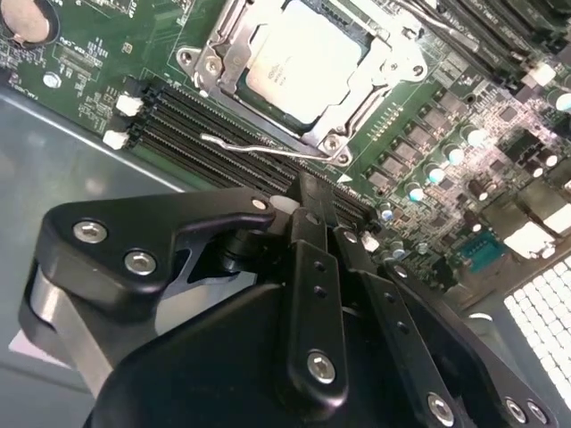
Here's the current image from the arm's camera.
Question: Which would the camera see as farther away: point x=369, y=311 or point x=77, y=182? Return JSON.
Answer: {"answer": "point x=77, y=182"}

Question: Which would the camera see as farther away: point x=355, y=41 or point x=280, y=329? Return JSON.
Answer: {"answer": "point x=355, y=41"}

Question: Which would the camera see as farther away: point x=55, y=144 or point x=451, y=333? Return JSON.
Answer: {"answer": "point x=55, y=144"}

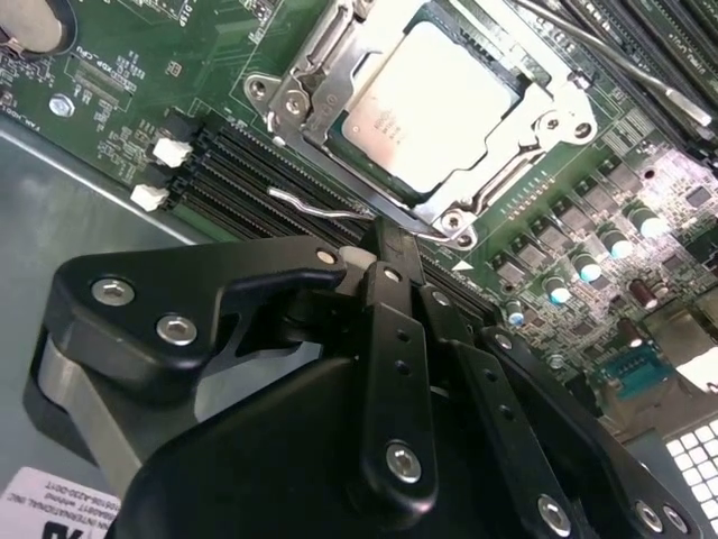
Question: Which would the camera see as farther away: point x=473, y=82 or point x=678, y=469? Return JSON.
Answer: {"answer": "point x=678, y=469"}

Question: Which would the camera see as farther away: point x=700, y=398 or point x=245, y=128? Return JSON.
Answer: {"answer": "point x=700, y=398"}

Question: Which would the camera see as farther away: point x=587, y=156 or point x=611, y=45? Return JSON.
Answer: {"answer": "point x=587, y=156"}

